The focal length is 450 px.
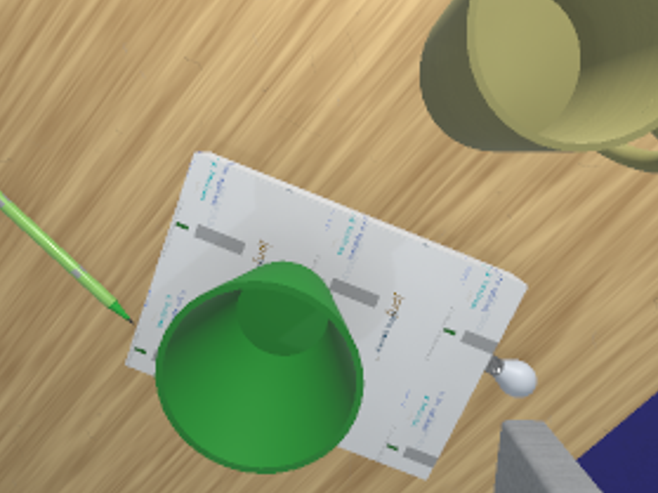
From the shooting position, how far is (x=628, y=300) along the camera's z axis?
27.8 cm

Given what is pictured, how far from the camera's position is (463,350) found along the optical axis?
25.9 cm

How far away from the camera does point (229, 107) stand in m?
0.259

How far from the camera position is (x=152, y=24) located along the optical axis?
250 millimetres

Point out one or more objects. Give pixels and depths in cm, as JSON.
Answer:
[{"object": "bulb", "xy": [512, 376], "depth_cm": 27.0}, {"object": "mug", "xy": [583, 27], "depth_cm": 23.5}, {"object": "cup", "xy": [260, 371], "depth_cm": 24.1}, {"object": "book", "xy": [376, 281], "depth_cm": 25.1}, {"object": "pen", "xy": [48, 244], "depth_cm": 27.2}]

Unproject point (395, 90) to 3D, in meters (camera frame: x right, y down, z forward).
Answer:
(0.038, -0.089, 0.255)

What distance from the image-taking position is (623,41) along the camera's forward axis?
20.9 cm

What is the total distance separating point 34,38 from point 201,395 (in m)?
0.225

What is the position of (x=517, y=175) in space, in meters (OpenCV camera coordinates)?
(0.111, -0.042, 0.264)

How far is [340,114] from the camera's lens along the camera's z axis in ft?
0.848

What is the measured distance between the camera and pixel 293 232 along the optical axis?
0.246m

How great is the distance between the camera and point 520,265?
0.275 metres
